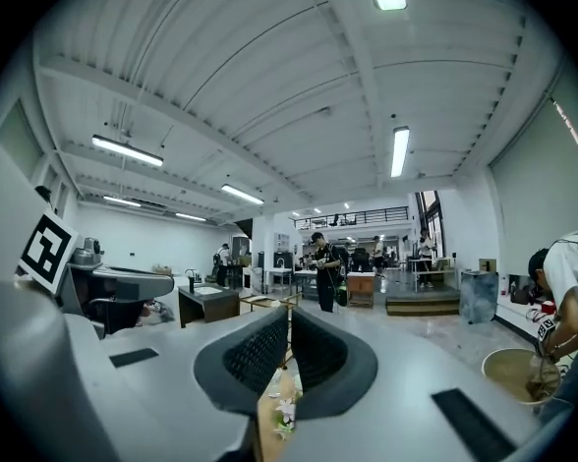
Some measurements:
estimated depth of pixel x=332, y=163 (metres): 2.381
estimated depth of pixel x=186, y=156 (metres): 2.052
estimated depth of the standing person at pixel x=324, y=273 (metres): 2.015
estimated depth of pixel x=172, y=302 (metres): 2.086
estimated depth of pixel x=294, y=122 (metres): 1.575
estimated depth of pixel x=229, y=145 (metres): 1.803
